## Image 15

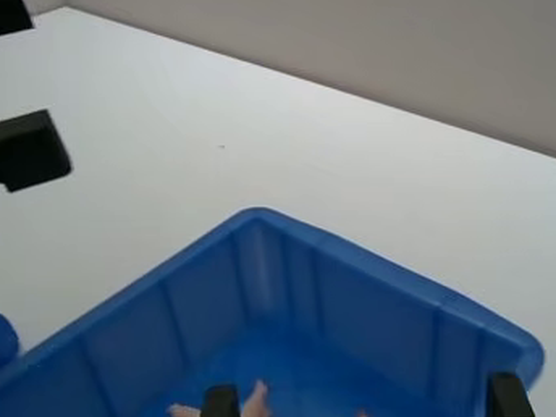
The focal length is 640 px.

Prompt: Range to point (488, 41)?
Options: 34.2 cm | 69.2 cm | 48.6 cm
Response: 48.6 cm

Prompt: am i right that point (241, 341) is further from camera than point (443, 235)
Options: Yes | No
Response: No

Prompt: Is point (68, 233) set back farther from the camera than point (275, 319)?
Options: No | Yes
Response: Yes

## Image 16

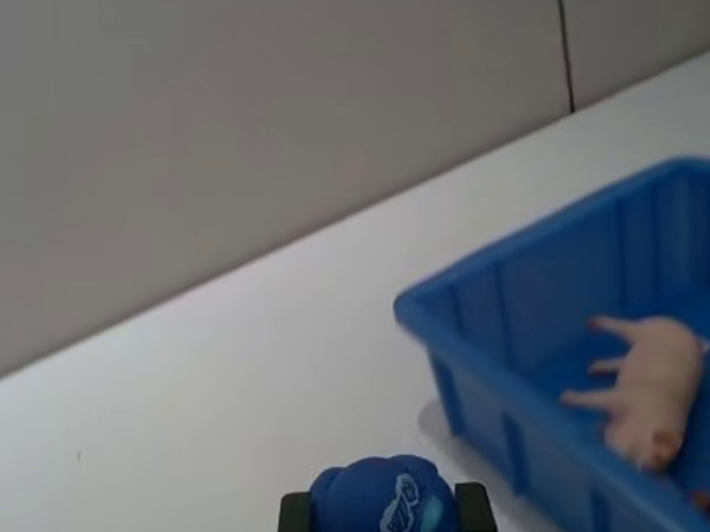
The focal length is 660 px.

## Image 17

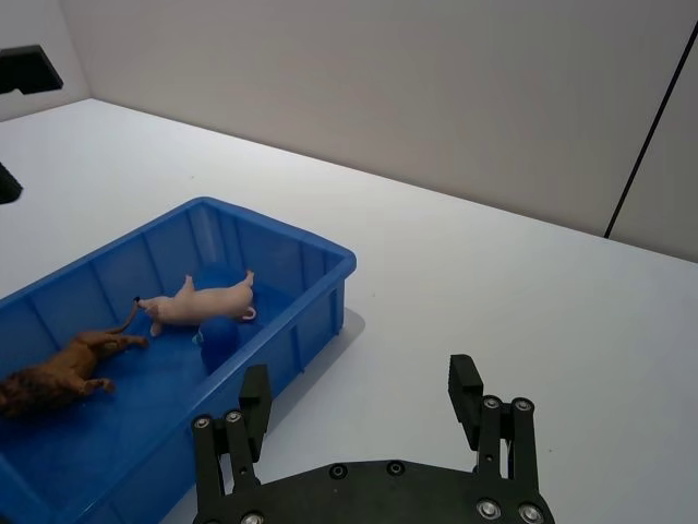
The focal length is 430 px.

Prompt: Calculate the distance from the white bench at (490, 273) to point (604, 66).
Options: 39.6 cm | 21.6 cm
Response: 21.6 cm

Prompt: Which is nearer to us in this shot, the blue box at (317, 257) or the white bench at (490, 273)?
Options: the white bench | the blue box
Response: the blue box

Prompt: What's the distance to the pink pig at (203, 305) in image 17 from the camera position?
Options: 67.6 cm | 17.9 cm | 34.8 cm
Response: 34.8 cm

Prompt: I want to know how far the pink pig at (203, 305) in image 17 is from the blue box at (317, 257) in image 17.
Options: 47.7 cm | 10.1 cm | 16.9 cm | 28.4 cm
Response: 10.1 cm

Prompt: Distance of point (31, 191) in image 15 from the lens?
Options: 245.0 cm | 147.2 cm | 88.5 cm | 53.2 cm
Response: 53.2 cm

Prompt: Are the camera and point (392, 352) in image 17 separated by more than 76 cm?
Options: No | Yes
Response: No

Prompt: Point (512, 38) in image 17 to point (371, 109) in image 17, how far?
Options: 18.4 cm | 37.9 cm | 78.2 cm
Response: 18.4 cm

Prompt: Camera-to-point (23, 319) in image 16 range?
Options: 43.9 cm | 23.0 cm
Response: 43.9 cm

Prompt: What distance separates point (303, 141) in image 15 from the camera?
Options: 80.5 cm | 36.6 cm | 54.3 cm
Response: 54.3 cm

